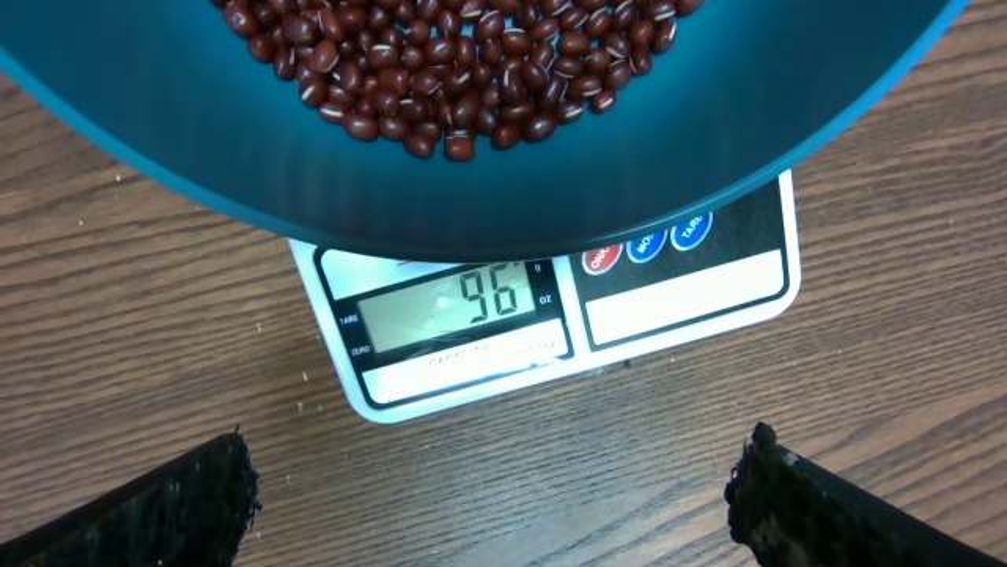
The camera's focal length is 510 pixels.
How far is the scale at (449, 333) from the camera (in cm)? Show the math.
Actual size ~ 15.2 cm
Edges: (323, 334), (798, 268)
Size in pixels = sqrt((798 - 323)**2 + (334 - 268)**2) = 480 px
Distance = focal length * actual size / size in pixels = 510 * 15.2 / 480 = 16.1 cm
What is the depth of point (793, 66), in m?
0.091
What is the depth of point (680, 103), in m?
0.110
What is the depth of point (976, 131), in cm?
17.8
